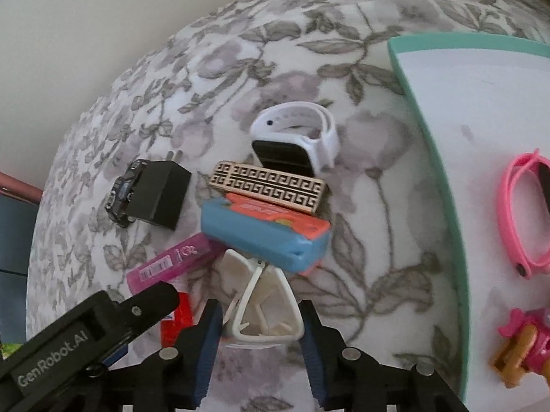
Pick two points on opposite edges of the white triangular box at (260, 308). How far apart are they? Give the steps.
Actual size: about 4.1 cm
Endpoints: (255, 259), (264, 348)
Size in pixels = sqrt((264 - 255)^2 + (348 - 259)^2) = 89 px
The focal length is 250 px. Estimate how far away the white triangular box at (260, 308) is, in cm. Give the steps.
Depth = focal length * actual size / size in pixels = 250 * 4.1 / 89 = 11.5 cm
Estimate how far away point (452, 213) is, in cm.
8.7
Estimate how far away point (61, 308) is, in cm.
31.1
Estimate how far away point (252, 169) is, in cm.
15.3
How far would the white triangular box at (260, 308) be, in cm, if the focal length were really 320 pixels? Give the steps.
Depth = focal length * actual size / size in pixels = 320 * 4.1 / 89 = 14.7 cm
